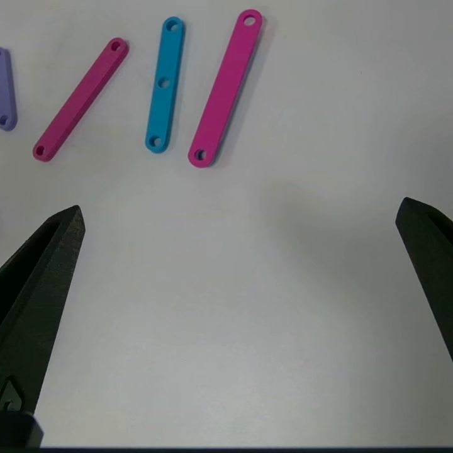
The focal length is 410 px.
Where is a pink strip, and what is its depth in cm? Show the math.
Pixel: (112, 55)
Edge pixels: (38, 159), (123, 40)
Size in pixels = √((123 − 38)² + (159 − 40)²) = 146 px
Physical size ≈ 12.8 cm
Depth = focal length × physical size ÷ size in pixels = 410 × 12.8 ÷ 146 = 35.9 cm
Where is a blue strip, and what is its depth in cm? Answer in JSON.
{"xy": [0, 55], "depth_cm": 39.3}
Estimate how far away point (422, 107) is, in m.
0.28
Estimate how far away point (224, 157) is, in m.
0.32
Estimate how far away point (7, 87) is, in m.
0.38
